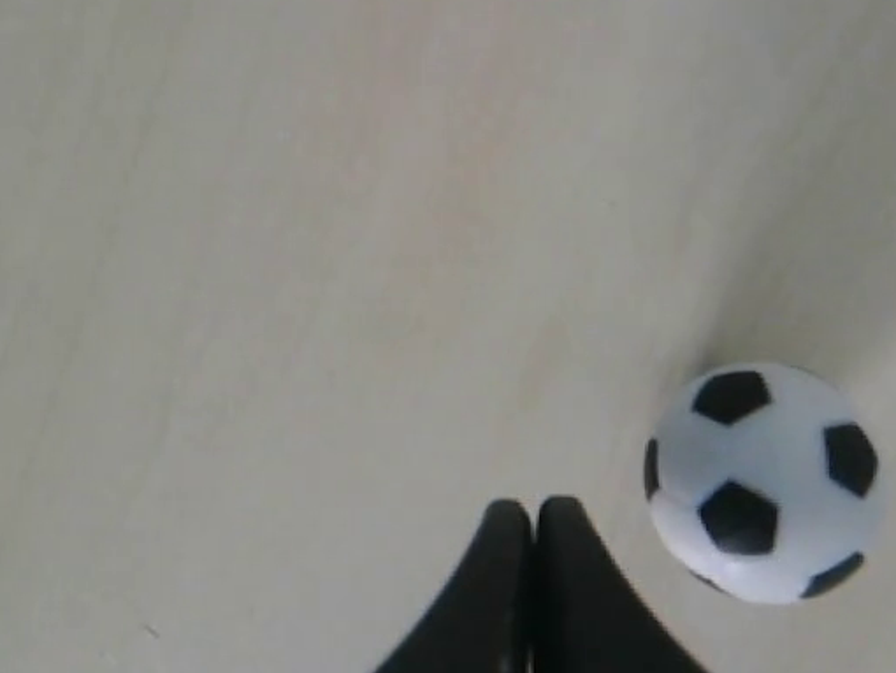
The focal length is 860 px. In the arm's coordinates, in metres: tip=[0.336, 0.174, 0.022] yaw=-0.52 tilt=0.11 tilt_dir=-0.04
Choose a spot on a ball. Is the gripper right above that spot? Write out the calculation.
Ball: at (761, 471)
Spot straight below the gripper: (520, 466)
Gap right in the picture: about 0.029 m
Gap up in the picture: about 0.016 m
Picture right, in the arm's axes = (cos(yaw), sin(yaw)) = (cos(-0.52), sin(-0.52)) = (0.868, -0.497)
Picture up, in the arm's axes = (-sin(yaw), cos(yaw)) = (0.497, 0.868)
Move = gap right * picture right + gap up * picture up = 0.029 * (0.868, -0.497) + 0.016 * (0.497, 0.868) = (0.033, -0.001) m
Goal = tip + move = (0.336, 0.174) + (0.033, -0.001) = (0.369, 0.173) m
Length of the move = sqrt(0.033^2 + (-0.001)^2) = 0.033 m
Lined up (within 0.02 m)? 0.033 >= 0.02, so no
